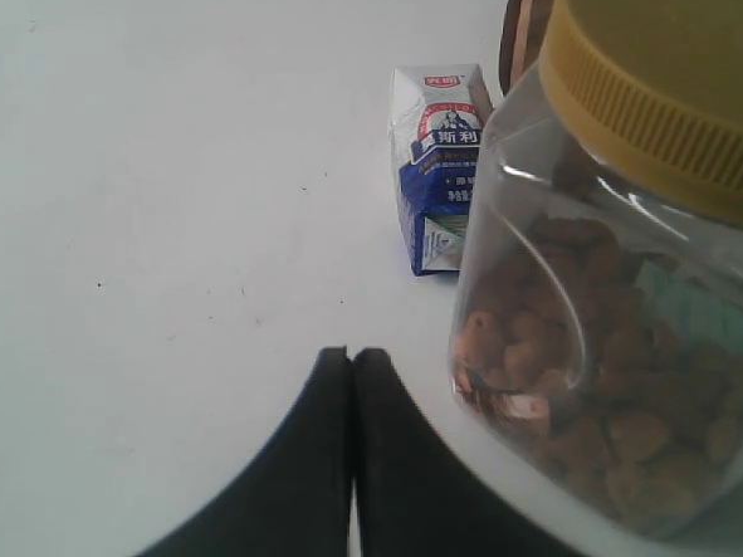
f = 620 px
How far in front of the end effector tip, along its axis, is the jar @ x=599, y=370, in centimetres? 3.3 cm in the pointing direction.
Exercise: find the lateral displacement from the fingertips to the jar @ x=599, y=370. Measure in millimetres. Probably 62 mm to the right.
